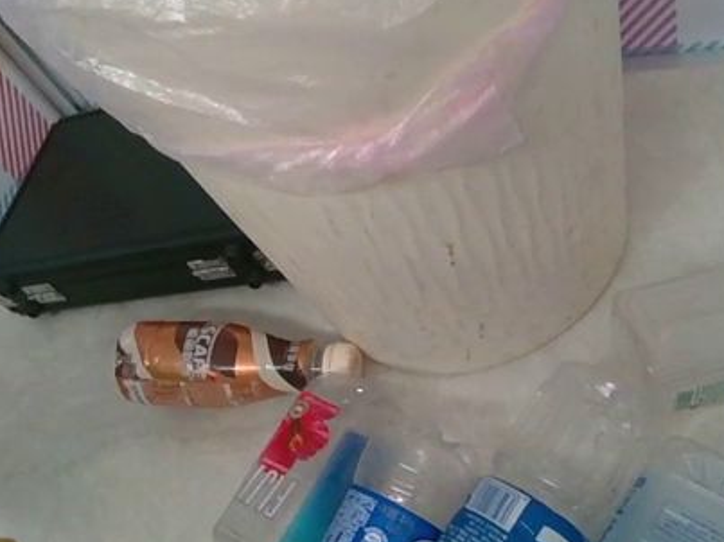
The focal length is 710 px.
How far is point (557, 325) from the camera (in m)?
0.42
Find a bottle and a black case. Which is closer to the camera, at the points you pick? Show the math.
Bottle: at (167, 363), depth ~ 46.0 cm
Black case: at (108, 223), depth ~ 56.5 cm
Depths: 46.0 < 56.5
Answer: bottle
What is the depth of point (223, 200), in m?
0.34
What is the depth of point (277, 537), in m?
0.36
